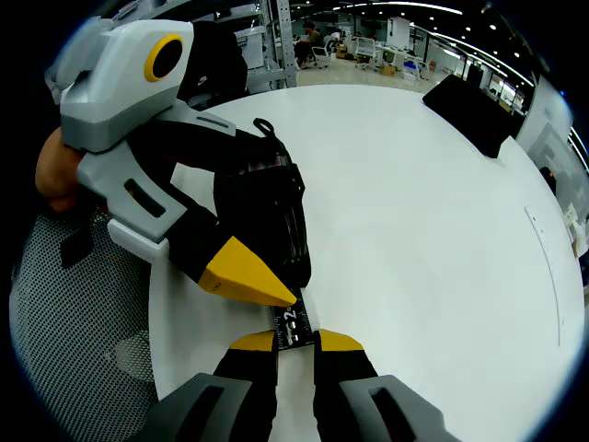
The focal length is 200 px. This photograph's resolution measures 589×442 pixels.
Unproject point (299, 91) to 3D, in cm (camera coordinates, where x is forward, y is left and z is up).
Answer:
(34.3, -0.7, 31.1)

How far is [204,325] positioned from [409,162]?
28.3 cm

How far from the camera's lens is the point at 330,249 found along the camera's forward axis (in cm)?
15.9

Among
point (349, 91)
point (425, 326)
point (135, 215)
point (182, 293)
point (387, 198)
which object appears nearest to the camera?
point (135, 215)

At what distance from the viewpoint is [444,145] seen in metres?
0.227

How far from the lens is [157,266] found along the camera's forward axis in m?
0.162

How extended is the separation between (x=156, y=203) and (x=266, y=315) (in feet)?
0.352

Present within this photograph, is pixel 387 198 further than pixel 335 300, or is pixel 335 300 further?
pixel 387 198

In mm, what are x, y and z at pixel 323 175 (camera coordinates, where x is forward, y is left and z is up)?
(200, -29, 63)

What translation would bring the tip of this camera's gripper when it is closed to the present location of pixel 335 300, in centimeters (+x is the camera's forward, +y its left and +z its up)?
(1.3, -2.5, 1.2)

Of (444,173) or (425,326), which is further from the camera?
(444,173)

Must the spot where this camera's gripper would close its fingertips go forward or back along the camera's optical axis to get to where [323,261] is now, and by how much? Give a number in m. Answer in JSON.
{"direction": "forward", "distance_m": 0.029}

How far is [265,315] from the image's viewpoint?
0.449 ft

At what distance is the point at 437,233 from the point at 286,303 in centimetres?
16.0

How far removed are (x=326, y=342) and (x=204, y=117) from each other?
18.3cm

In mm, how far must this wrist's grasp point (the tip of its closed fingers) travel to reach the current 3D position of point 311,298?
22

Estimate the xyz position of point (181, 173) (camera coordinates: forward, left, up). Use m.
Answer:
(0.234, 0.163, 0.086)

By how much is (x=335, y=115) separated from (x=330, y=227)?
0.212m

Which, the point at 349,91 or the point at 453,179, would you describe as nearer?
the point at 453,179

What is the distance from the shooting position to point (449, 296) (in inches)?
5.00

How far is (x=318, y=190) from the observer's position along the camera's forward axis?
19.1cm

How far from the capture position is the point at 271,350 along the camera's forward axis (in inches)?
3.25

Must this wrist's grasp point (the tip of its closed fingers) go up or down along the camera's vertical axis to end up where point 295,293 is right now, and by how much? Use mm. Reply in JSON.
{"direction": "up", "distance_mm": 23}

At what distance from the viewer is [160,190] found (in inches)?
3.16

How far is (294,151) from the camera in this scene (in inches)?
8.81

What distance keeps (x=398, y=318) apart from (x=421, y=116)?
0.372m

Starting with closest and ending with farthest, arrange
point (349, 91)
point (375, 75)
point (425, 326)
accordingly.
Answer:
1. point (425, 326)
2. point (349, 91)
3. point (375, 75)
